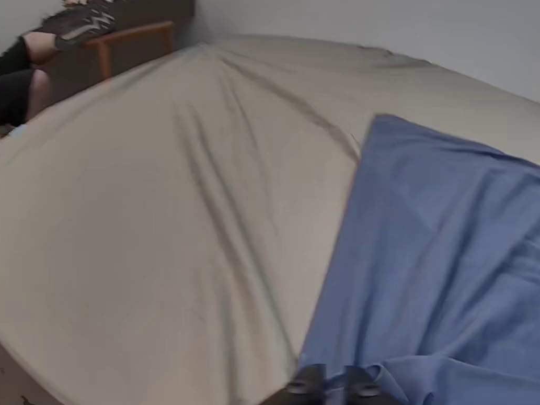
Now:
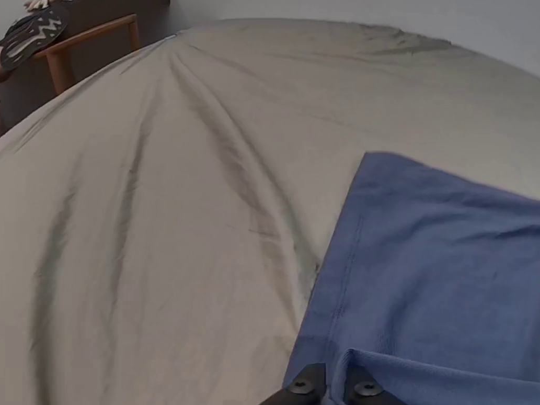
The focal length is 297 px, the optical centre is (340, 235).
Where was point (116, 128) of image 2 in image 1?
[207, 92]
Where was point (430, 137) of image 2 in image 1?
[411, 112]
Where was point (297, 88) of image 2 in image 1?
[326, 83]
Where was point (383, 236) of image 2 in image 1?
[389, 140]
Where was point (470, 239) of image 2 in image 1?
[432, 146]
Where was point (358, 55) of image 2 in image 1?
[360, 67]
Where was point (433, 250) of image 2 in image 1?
[414, 147]
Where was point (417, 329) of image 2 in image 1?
[409, 166]
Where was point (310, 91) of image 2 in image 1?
[335, 85]
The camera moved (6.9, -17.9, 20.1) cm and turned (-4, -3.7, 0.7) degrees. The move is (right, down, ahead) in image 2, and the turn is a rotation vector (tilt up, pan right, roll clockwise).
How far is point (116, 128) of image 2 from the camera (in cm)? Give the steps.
Same point in image 1: (207, 92)
Lens distortion: too large to triangulate
Estimated depth ~ 32.2 cm
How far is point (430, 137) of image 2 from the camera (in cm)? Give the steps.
Same point in image 1: (411, 112)
Lens distortion: too large to triangulate
Estimated depth ~ 35.2 cm
